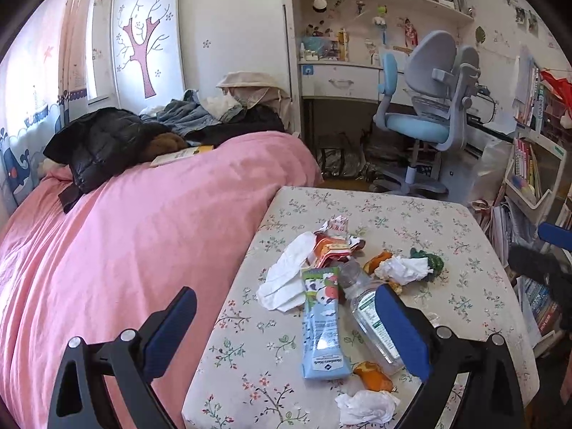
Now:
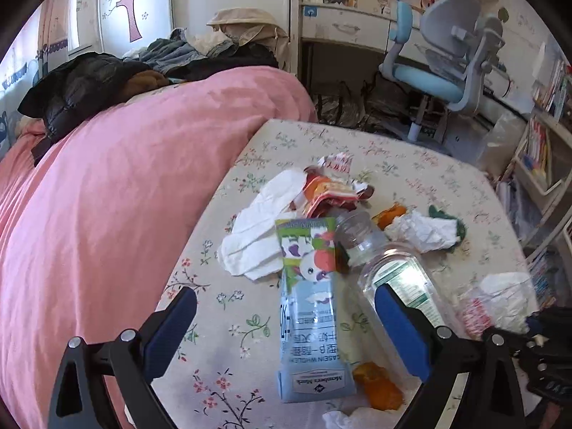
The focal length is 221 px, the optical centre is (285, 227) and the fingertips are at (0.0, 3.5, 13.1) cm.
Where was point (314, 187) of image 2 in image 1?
[321, 248]
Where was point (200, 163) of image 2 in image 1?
[233, 230]
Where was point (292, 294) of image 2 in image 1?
[311, 311]
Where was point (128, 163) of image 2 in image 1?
[175, 228]
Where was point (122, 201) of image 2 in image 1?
[176, 258]
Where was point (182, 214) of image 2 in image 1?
[224, 269]
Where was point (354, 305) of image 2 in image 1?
[351, 326]
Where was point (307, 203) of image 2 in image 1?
[317, 259]
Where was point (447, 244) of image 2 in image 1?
[420, 276]
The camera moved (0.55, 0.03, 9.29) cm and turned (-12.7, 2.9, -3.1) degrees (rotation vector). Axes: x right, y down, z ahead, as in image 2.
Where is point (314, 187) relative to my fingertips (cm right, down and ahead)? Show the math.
In image 1: (321, 248)
Lens distortion: small
Without the rotation = (321, 248) rotated by (12.7, -2.9, 3.1) degrees = (310, 200)
Disparity in y = 200 - 187 = 13 px
Pixels from centre = 200 - 227 = -27 px
Depth = (focal length * move down - pixels from centre * move ahead) / disparity = (221 * 0.03 - (-27) * 9.29) / 13 = (6.63 - (-250.83)) / 13 = 257.46 / 13 = 19.8 cm
Right of the camera = (x - centre x) * depth / focal length = (314 - 285) * 19.8 / 221 = 2.6 cm
Down from the camera = (y - centre y) * depth / focal length = (187 - 227) * 19.8 / 221 = -3.6 cm
Offset = (right, down, depth) - fingertips = (2.6, -3.6, 19.8) - (0.0, 3.5, 13.1) = (2.6, -7.1, 6.7) cm
Would closing now pinch that exact spot? no
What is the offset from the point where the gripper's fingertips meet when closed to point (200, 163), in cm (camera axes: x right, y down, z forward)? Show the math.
In image 1: (233, 230)
Lens distortion: too large to triangulate
Depth ~ 26.1 cm
Right of the camera ~ -11.0 cm
Down from the camera ~ -8.2 cm
Offset = (right, down, depth) - fingertips = (-11.0, -8.2, 26.1) - (0.0, 3.5, 13.1) = (-11.0, -11.7, 13.0) cm
Would closing now pinch that exact spot? no
